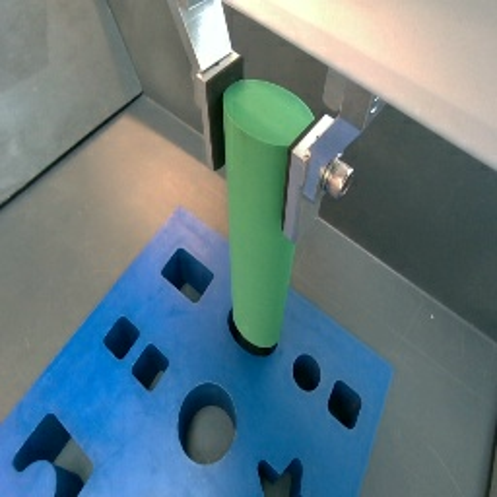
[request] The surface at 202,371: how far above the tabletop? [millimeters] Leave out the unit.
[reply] 50
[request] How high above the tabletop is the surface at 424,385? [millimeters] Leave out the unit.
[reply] 0
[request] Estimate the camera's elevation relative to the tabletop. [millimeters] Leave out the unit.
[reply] 286
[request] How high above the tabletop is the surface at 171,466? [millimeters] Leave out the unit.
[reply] 50
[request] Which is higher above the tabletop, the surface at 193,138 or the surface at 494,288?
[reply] surface at 494,288
